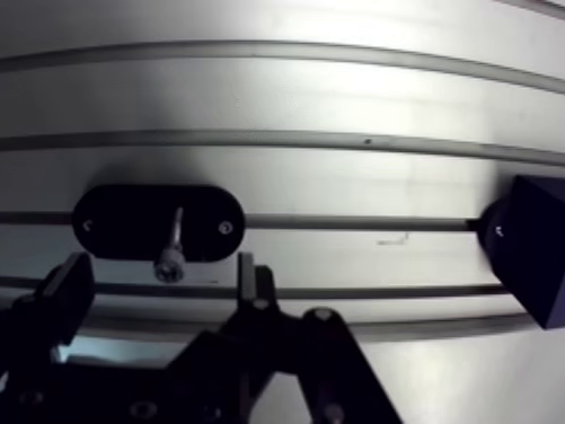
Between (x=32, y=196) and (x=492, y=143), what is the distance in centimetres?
29.2

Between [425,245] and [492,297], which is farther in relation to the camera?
[492,297]

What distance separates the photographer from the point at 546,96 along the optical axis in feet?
0.785

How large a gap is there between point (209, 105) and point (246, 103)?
2.0 centimetres

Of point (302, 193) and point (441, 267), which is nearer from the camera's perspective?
point (302, 193)

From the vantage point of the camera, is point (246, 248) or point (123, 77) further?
point (246, 248)

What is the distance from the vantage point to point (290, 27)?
0.217m

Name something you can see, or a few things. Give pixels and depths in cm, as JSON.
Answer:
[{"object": "dark blue cube", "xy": [554, 265], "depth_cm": 21.4}]

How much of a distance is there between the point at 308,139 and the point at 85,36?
5.55 inches

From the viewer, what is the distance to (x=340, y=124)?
23.8 centimetres

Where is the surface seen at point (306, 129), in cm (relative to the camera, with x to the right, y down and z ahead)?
(1.3, -4.6, 23.8)

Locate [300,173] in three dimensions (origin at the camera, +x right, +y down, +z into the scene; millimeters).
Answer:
(10, -22, 248)

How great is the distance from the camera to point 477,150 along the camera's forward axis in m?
0.255

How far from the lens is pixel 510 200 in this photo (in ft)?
0.851

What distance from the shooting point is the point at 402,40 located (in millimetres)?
223

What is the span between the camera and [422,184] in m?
0.255

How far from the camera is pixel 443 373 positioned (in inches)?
11.86

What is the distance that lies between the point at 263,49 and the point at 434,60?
10.2 centimetres
